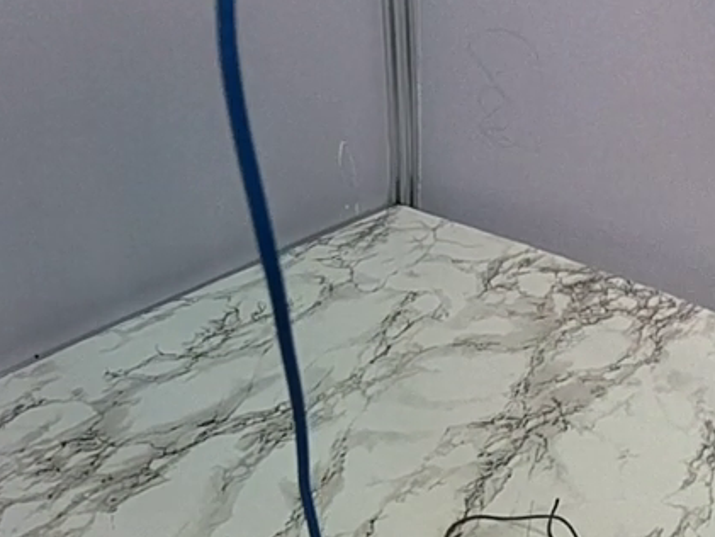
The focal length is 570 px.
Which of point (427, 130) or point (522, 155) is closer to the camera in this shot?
point (522, 155)

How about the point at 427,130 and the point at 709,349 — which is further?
the point at 427,130

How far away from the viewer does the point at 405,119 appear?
0.785m

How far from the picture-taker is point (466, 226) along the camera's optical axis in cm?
79.0

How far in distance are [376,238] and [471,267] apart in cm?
13.2

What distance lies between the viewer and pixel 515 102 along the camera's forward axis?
66.8 cm

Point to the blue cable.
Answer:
(264,255)

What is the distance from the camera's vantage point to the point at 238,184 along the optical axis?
24.98 inches

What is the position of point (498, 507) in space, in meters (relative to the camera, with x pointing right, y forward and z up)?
(0.091, 0.331, -0.147)

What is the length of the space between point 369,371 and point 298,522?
16.0 cm

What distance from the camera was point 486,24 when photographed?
0.656m

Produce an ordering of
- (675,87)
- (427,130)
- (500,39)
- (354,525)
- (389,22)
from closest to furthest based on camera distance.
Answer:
(354,525)
(675,87)
(500,39)
(389,22)
(427,130)

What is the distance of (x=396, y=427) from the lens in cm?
40.2

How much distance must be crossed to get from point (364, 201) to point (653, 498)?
55.9cm

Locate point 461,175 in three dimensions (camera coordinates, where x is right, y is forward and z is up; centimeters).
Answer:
(14.2, 76.9, 12.6)

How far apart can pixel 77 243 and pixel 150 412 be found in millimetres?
202

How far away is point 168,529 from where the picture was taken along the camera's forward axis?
31.9 centimetres

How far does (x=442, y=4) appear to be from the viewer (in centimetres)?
68.7
